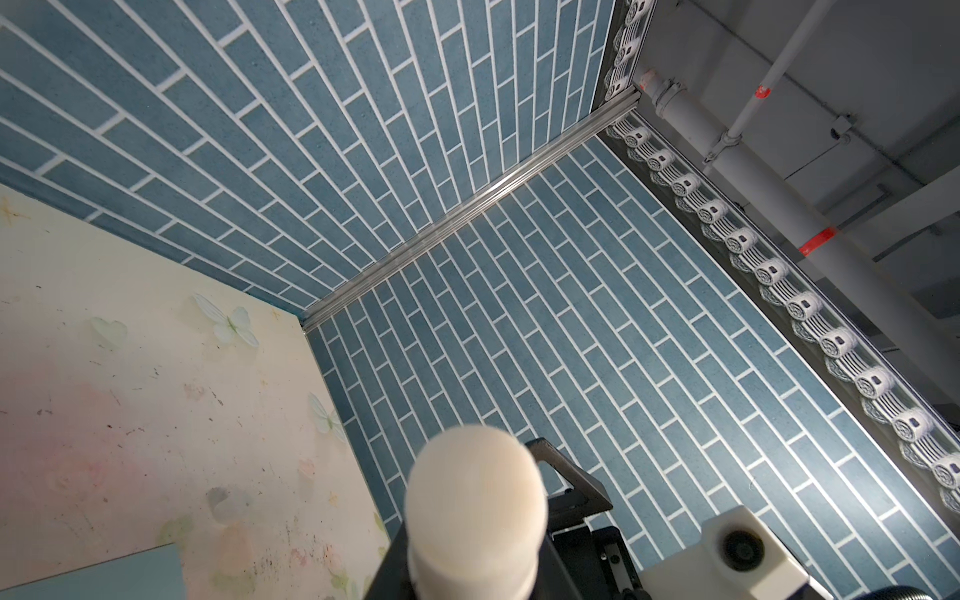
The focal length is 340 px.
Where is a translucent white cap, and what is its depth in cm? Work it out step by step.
Location: (475, 490)
Endpoints: (406, 513), (547, 513)
Size in pixels = 547 - 406 = 141 px
True size ≈ 2.5 cm
Distance from the camera = focal length * true size / size in pixels = 340 * 2.5 / 141 = 6.0 cm
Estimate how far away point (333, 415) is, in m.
0.68
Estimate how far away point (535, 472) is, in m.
0.06
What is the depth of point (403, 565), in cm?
7.4
